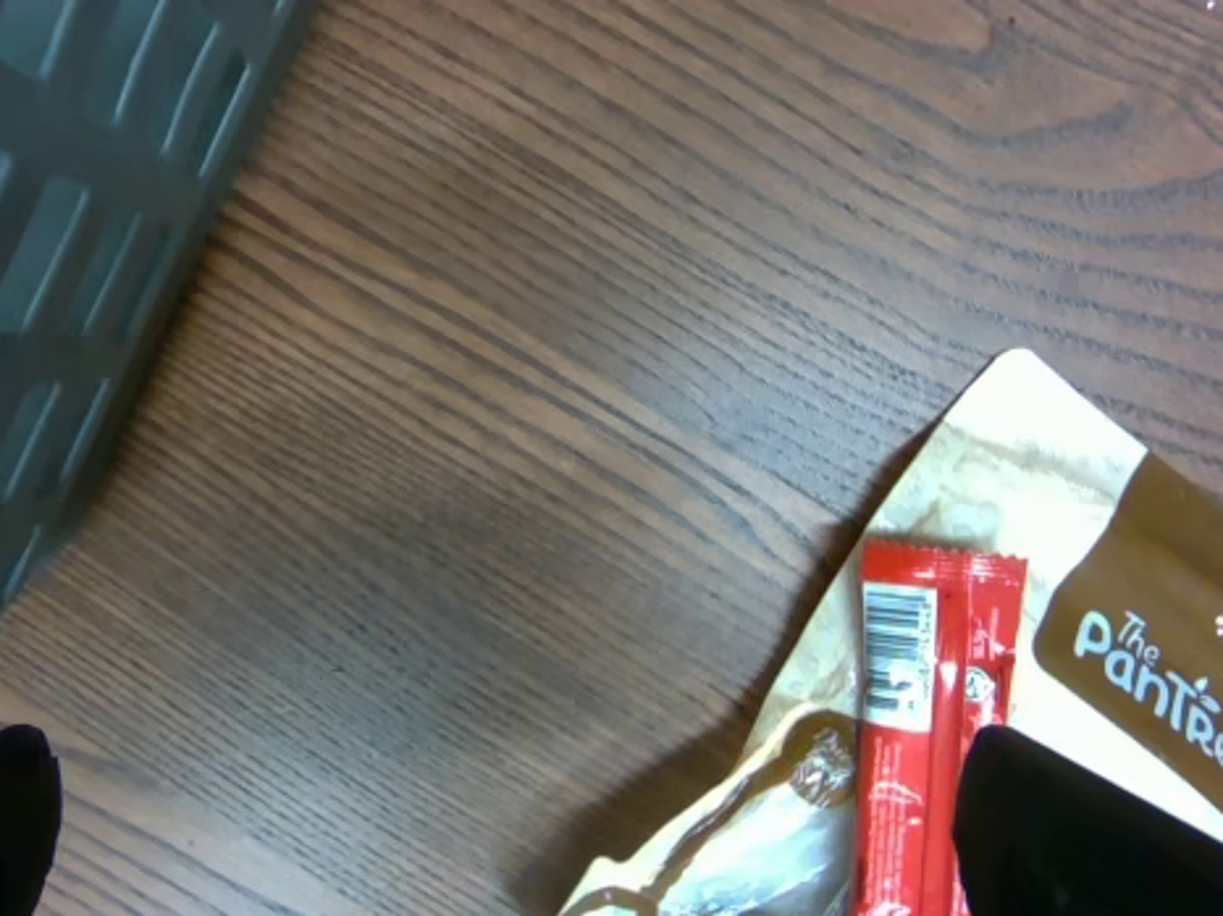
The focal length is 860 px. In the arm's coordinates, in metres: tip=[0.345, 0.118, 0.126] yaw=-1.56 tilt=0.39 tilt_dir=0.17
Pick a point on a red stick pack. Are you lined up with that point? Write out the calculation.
Red stick pack: at (943, 594)
Spot straight below the gripper: (525, 568)
Error right in the picture: about 0.096 m
Error up in the picture: about 0.001 m
Picture right, in the arm's axes = (cos(yaw), sin(yaw)) = (cos(-1.56), sin(-1.56)) = (0.011, -1.000)
Picture up, in the arm's axes = (-sin(yaw), cos(yaw)) = (1.000, 0.011)
Move = error right * picture right + error up * picture up = 0.096 * (0.011, -1.000) + 0.001 * (1.000, 0.011) = (0.002, -0.096) m
Target = tip + move = (0.345, 0.118) + (0.002, -0.096) = (0.347, 0.022) m
Distance to move = sqrt(0.002^2 + (-0.096)^2) = 0.096 m
Lined up (within 0.02 m)? 0.096 >= 0.02, so no
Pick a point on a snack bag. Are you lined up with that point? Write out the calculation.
Snack bag: at (1169, 678)
Spot straight below the gripper: (525, 568)
Error right in the picture: about 0.151 m
Error up in the picture: about -0.020 m
Picture right, in the arm's axes = (cos(yaw), sin(yaw)) = (cos(-1.56), sin(-1.56)) = (0.011, -1.000)
Picture up, in the arm's axes = (-sin(yaw), cos(yaw)) = (1.000, 0.011)
Move = error right * picture right + error up * picture up = 0.151 * (0.011, -1.000) + (-0.020) * (1.000, 0.011) = (-0.018, -0.151) m
Target = tip + move = (0.345, 0.118) + (-0.018, -0.151) = (0.327, -0.033) m
Distance to move = sqrt((-0.018)^2 + (-0.151)^2) = 0.152 m
Lined up (within 0.02 m)? 0.152 >= 0.02, so no
